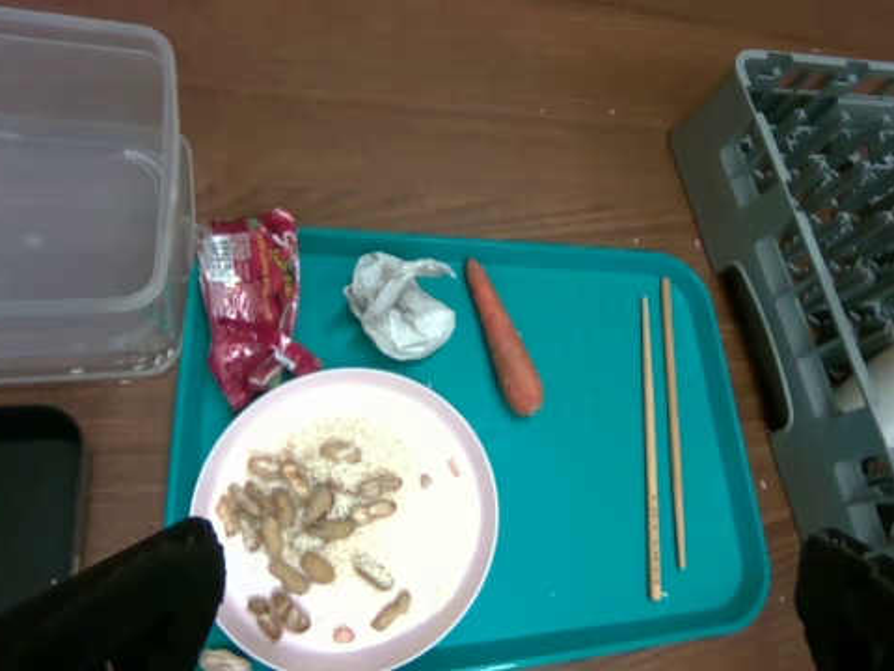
(1) Compute the distance along the gripper's forward axis from the finger tips to the plate @ (364,394). Roughly is fine.
Solution: 0.28 metres.
(2) Does the plate @ (364,394) appear on the right-hand side relative to the gripper?
Solution: No.
